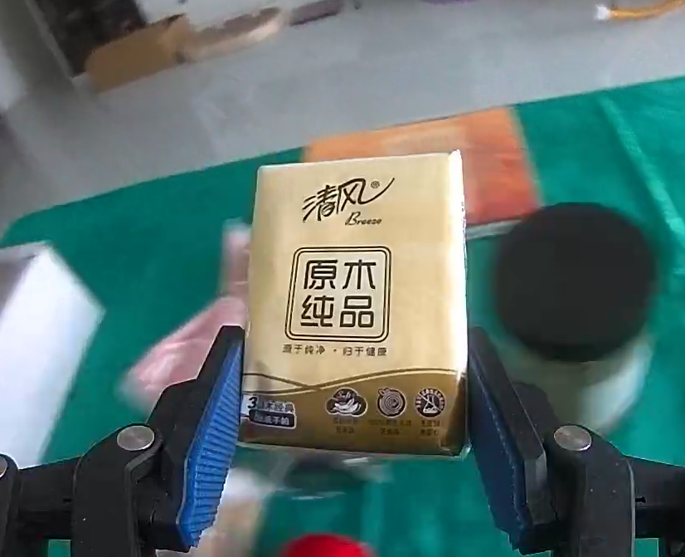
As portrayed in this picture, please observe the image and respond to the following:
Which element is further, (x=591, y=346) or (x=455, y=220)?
(x=591, y=346)

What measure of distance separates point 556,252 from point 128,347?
37.6 cm

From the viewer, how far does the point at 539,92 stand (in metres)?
1.367

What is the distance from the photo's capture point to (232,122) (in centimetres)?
188.9

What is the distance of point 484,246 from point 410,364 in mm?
298

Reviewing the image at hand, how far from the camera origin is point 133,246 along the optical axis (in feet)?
1.775

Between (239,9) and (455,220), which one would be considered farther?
(239,9)

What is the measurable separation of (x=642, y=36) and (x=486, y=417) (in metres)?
1.827

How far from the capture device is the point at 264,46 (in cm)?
230.8

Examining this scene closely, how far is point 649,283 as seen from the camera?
7.48 inches

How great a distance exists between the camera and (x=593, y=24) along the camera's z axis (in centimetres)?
152.0

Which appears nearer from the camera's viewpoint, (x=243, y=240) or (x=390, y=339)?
(x=390, y=339)

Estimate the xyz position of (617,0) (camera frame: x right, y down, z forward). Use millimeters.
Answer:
(1086, -1047, 1570)

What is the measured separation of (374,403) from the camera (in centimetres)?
10.4

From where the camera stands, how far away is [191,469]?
76 mm

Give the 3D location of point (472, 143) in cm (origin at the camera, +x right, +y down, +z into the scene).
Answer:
(11.5, -11.8, 43.1)

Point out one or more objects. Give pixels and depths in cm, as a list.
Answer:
- gold tissue pack (360, 297): 10.9 cm

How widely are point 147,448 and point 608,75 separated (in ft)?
5.301
